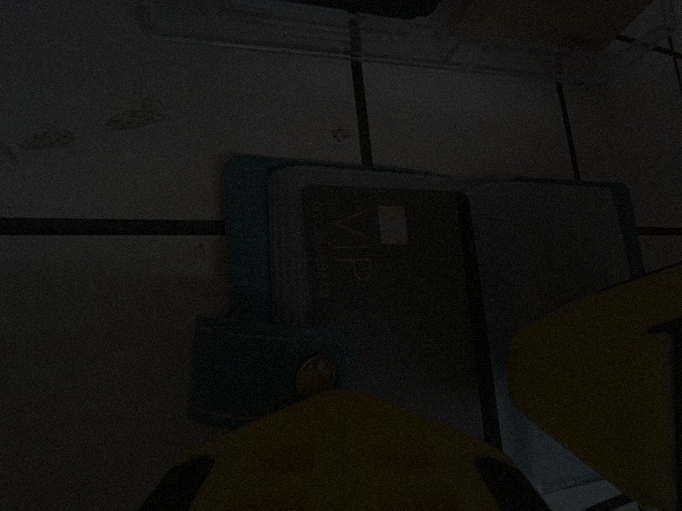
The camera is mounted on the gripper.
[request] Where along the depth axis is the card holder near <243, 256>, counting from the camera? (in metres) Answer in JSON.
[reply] {"estimate_m": 0.104}
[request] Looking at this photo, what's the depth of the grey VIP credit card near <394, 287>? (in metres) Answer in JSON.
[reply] {"estimate_m": 0.115}
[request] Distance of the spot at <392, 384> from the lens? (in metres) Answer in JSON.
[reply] {"estimate_m": 0.110}
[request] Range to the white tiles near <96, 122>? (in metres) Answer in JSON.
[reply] {"estimate_m": 0.102}
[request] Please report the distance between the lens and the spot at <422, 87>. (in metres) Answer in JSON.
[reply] {"estimate_m": 0.147}
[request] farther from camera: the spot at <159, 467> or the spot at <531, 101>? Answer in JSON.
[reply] {"estimate": "spot at <531, 101>"}
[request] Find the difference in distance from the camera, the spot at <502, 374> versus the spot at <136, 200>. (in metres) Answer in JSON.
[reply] {"estimate_m": 0.021}
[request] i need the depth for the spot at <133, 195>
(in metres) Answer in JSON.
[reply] {"estimate_m": 0.102}
